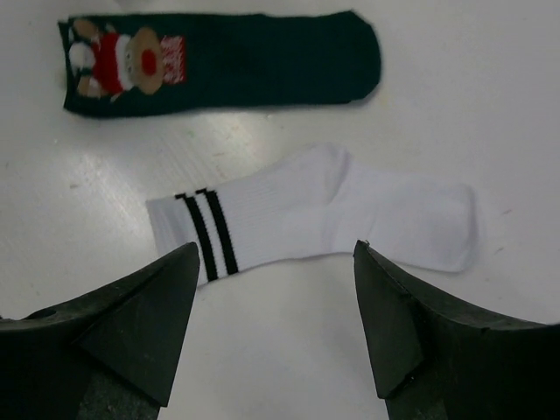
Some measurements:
Input: How far is the dark green sock at (135, 65) displaced sideways from the gripper fingers, in cm? Digits only. Positive means right.
Output: -12.6
Input: After a 30 centimeters push forward along its pointing axis, is the end effector still shy of the dark green sock at (135, 65)?
Output: nope
Input: Could you work out how far sideways the hand needs to shift to line up with the white sock at (318, 201), in cm? Digits only. Use signs: + is right.
Output: 3.2
